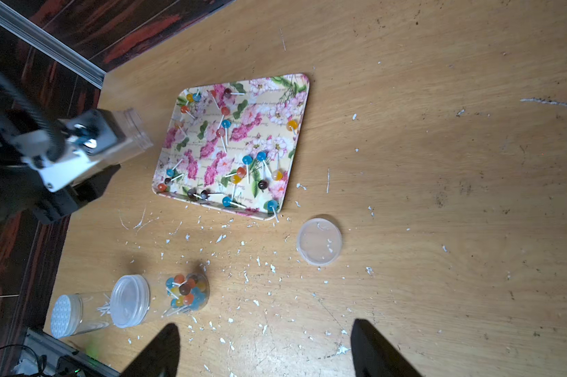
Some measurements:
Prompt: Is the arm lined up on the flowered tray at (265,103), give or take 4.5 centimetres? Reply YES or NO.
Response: NO

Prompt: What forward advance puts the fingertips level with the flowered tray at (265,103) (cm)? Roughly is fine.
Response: 35 centimetres

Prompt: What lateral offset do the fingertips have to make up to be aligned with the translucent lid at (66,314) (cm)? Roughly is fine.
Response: Left by 28 centimetres

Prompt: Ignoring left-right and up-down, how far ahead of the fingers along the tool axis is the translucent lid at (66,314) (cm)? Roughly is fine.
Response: 16 centimetres

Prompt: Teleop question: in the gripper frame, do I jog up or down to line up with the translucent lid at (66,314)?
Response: Down

